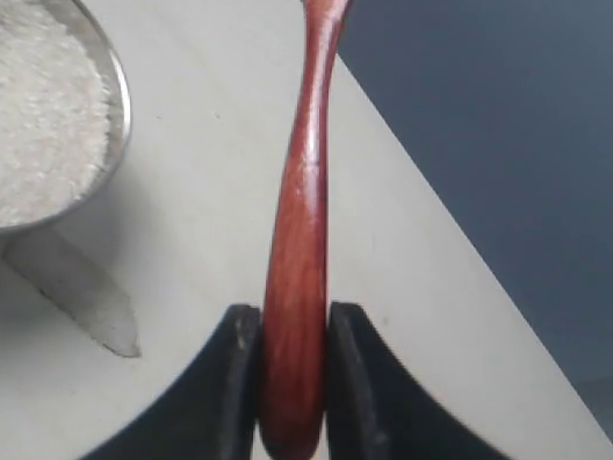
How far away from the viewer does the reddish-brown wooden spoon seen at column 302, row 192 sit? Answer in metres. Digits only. 0.118
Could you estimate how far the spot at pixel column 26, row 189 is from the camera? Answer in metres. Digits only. 0.228
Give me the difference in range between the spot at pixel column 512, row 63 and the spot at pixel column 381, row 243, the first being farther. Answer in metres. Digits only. 0.271
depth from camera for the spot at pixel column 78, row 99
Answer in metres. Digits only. 0.262
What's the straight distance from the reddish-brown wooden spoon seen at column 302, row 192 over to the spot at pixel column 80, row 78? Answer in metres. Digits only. 0.194
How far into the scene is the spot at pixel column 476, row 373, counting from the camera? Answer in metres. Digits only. 0.526
